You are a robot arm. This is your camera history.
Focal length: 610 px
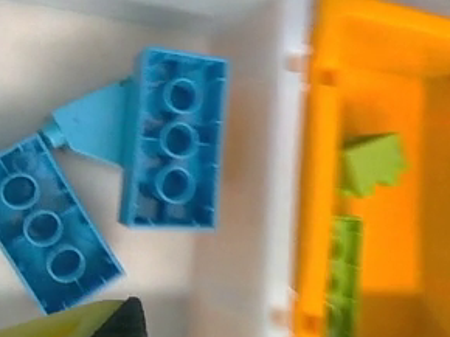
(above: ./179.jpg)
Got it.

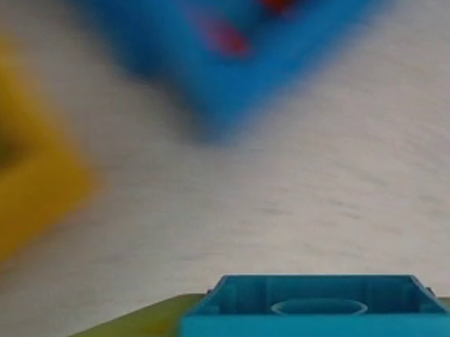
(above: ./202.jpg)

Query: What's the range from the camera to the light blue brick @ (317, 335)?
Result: Looking through the camera, the light blue brick @ (317, 335) is about 6.8 centimetres away.
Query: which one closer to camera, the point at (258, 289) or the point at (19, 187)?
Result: Of the point at (258, 289) and the point at (19, 187), the lower depth value goes to the point at (258, 289).
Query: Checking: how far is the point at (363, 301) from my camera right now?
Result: From the lens, the point at (363, 301) is about 8.5 centimetres away.
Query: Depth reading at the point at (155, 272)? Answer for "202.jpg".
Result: Seen from the camera, the point at (155, 272) lies at a depth of 26.4 centimetres.
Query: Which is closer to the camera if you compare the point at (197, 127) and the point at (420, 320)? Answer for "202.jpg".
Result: Comparing the point at (197, 127) with the point at (420, 320), the nearer to the camera is the point at (420, 320).
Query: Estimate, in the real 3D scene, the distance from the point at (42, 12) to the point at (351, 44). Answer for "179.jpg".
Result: The actual distance between the point at (42, 12) and the point at (351, 44) is close to 13.2 centimetres.
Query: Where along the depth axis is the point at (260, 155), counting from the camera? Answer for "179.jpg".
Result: Looking through the camera, the point at (260, 155) is about 21.9 centimetres away.
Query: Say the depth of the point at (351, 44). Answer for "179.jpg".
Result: The point at (351, 44) has a depth from the camera of 26.1 centimetres.
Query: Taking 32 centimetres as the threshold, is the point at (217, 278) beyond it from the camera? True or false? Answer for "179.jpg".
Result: false
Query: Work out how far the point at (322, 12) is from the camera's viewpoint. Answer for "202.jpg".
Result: The distance from the camera to the point at (322, 12) comes out to 24.2 centimetres.
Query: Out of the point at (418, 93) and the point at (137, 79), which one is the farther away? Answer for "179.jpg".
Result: Ranking the point at (418, 93) and the point at (137, 79) by depth, the farther comes out as the point at (418, 93).
